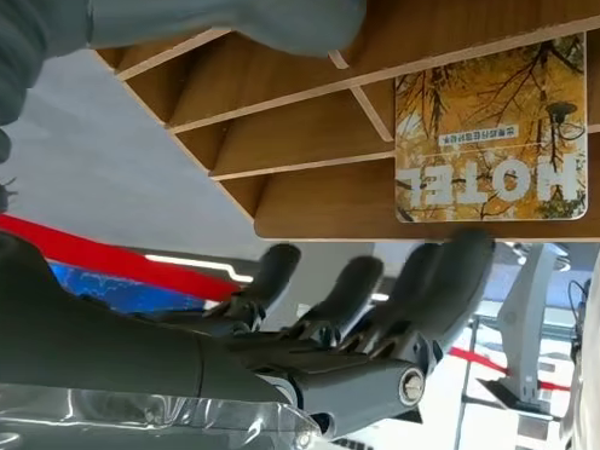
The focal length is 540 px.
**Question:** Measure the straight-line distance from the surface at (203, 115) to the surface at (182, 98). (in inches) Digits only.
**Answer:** 1.0

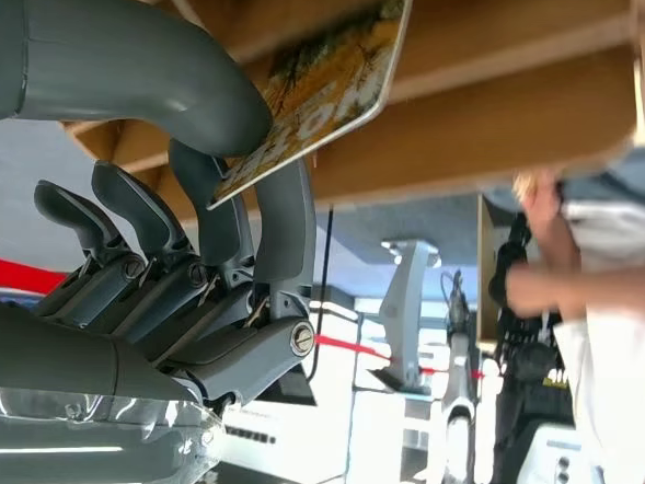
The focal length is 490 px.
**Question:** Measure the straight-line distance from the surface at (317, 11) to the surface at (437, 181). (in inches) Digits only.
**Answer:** 2.6

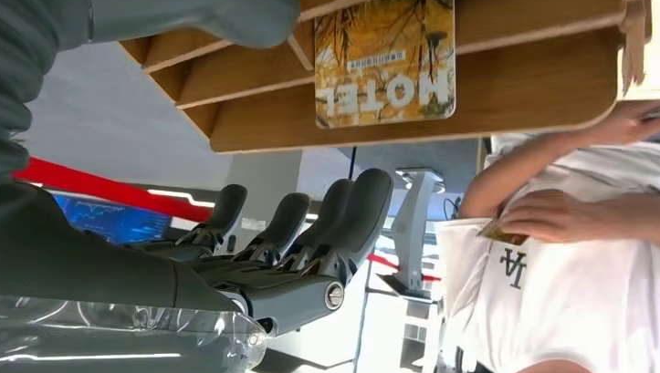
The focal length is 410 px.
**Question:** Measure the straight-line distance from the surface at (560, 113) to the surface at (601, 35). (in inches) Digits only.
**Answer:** 1.2

